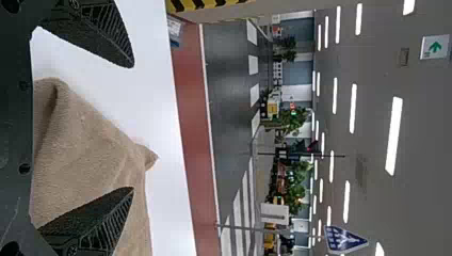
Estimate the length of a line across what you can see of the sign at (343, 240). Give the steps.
Real span ≈ 49.7 cm
Edge pixels: (325, 240), (367, 240)
Span in pixels = 367 − 325 = 42 px
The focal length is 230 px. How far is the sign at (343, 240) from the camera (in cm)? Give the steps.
Distance = focal length × real span / span in pixels = 230 × 49.7 / 42 = 272.2 cm
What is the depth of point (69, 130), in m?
0.234
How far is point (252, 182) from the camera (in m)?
6.535
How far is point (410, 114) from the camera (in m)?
3.159
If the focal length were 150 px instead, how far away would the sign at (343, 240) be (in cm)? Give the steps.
Distance = focal length × real span / span in pixels = 150 × 49.7 / 42 = 177.5 cm
